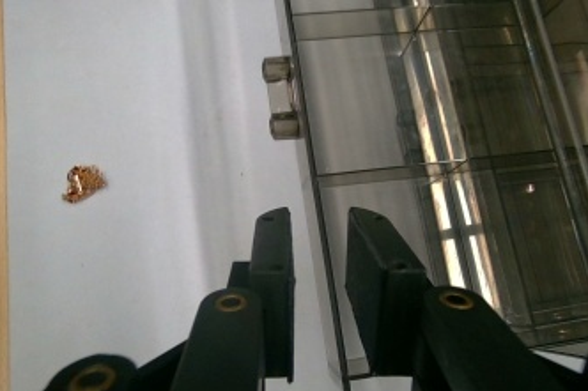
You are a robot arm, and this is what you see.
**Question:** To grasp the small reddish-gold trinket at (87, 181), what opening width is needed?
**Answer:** 2.0 cm

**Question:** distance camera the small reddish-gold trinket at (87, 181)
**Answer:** 21.3 cm

